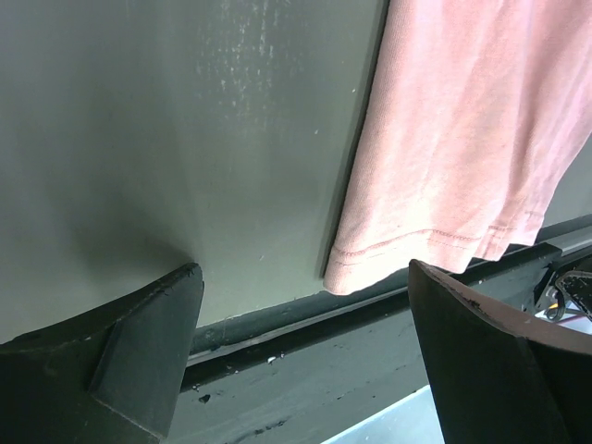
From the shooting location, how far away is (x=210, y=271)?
0.154m

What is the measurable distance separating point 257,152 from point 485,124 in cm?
12.7

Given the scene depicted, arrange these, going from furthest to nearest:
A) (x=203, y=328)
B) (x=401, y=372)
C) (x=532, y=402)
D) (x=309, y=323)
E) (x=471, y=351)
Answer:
(x=401, y=372)
(x=309, y=323)
(x=203, y=328)
(x=471, y=351)
(x=532, y=402)

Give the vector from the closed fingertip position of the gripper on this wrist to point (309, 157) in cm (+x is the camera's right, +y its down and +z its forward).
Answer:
(0.3, -4.6, 0.3)

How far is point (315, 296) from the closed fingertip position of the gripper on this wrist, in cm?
8.0

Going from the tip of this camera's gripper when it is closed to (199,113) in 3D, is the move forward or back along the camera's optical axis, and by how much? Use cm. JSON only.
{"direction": "back", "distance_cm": 3.0}

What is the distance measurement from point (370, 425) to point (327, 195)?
249mm

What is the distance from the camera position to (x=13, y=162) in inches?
3.92

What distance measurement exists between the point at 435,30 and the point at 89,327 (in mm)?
158

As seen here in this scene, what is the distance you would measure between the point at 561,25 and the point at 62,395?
0.245 metres

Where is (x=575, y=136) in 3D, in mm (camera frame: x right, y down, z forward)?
(196, -61, 254)

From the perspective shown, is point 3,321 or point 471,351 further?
point 3,321

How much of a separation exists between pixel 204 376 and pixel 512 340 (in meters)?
0.160

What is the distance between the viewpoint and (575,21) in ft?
0.592

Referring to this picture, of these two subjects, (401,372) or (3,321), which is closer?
(3,321)

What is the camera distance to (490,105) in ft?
0.603

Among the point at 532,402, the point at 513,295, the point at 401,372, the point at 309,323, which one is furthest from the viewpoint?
the point at 513,295

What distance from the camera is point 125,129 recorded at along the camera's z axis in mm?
110

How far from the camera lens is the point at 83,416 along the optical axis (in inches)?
2.82

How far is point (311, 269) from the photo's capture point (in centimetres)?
18.7

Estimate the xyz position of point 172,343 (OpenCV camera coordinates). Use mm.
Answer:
(-41, 39, 116)

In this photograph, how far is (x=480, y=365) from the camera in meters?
0.085

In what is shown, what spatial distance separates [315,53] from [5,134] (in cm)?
9.9

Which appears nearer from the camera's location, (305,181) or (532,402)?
(532,402)

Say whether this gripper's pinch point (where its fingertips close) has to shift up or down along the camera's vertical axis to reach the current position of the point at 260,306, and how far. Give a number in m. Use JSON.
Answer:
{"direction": "down", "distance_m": 0.023}

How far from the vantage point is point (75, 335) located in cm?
7.4

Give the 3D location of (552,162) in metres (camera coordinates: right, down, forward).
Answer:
(0.182, -0.043, 0.258)
